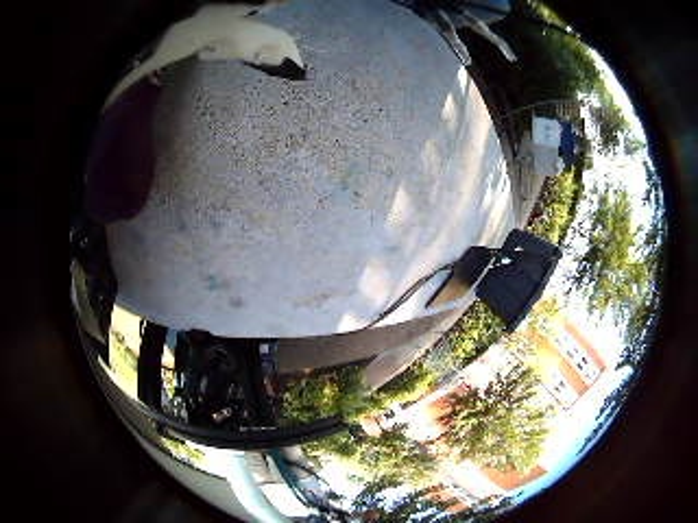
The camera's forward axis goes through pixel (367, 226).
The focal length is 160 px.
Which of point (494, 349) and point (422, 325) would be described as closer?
point (422, 325)

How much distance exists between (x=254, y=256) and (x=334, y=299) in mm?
154

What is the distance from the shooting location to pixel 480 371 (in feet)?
11.00

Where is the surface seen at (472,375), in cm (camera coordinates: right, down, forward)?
(328.9, 410.2, 346.6)

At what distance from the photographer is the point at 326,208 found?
17.7 cm

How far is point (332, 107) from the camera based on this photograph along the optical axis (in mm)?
126

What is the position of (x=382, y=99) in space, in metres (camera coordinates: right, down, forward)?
(0.019, -0.157, 0.141)

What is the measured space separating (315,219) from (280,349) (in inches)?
53.38

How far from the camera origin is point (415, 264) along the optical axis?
330 mm

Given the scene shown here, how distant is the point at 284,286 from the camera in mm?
206

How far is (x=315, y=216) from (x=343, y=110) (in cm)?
11.7

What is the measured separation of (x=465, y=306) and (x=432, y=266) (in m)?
3.94

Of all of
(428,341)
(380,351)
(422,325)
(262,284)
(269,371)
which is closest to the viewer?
(262,284)

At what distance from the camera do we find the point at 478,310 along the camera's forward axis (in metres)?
3.48

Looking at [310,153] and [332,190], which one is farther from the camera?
[332,190]

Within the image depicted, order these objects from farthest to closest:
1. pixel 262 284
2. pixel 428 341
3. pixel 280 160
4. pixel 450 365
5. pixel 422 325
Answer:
pixel 450 365, pixel 428 341, pixel 422 325, pixel 262 284, pixel 280 160

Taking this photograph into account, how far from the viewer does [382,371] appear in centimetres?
288.1

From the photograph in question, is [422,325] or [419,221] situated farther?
[422,325]

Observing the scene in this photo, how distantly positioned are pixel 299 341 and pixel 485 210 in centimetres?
137.6

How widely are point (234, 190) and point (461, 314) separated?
4.71m

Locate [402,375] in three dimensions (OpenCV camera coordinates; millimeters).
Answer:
(1127, 4032, 4001)

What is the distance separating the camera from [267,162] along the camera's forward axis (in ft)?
0.41

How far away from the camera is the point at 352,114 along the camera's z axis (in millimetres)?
138
